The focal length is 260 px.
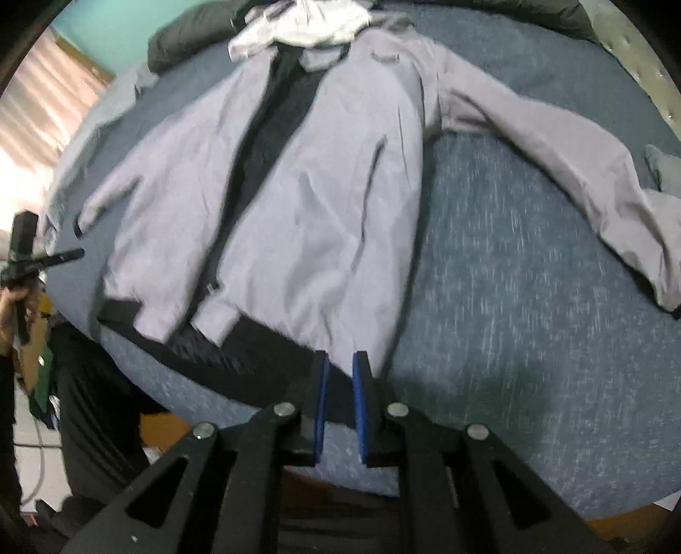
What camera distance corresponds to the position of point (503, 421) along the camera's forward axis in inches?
6.12

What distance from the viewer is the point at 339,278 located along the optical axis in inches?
8.12

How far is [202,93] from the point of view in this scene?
0.450 m

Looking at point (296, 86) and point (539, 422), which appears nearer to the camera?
point (539, 422)

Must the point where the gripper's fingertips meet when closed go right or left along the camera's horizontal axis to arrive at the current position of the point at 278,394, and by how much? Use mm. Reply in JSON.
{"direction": "left", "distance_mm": 51}

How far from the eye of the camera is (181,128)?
1.199 ft

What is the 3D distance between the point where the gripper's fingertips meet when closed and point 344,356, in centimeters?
6.2

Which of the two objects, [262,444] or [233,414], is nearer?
[262,444]

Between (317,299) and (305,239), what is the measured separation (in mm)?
62

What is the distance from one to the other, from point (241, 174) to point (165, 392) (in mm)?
286

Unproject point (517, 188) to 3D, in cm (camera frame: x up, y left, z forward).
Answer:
(10.9, -18.3, 20.9)

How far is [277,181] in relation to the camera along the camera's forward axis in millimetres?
274

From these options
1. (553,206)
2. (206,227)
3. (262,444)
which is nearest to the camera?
(262,444)

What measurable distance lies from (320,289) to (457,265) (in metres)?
0.117

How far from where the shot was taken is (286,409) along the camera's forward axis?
0.078 m

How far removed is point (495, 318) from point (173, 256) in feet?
1.198

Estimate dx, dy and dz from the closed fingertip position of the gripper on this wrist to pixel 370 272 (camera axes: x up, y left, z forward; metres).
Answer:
(0.053, -0.023, 0.072)

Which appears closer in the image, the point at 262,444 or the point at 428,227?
the point at 262,444

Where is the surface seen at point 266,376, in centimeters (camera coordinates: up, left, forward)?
(-6.9, 6.2, 20.6)

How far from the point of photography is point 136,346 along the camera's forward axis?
0.865 feet

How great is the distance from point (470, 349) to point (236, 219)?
0.893ft

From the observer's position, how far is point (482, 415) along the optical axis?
162 mm

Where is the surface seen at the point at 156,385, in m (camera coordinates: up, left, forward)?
(-0.108, 0.217, 0.241)

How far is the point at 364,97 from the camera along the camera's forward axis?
0.898ft

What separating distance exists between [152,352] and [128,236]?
0.768 ft

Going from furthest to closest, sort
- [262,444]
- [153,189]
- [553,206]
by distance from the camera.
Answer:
[153,189] → [553,206] → [262,444]

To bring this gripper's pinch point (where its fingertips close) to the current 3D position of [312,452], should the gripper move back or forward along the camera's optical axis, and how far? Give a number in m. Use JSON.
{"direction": "back", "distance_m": 0.063}
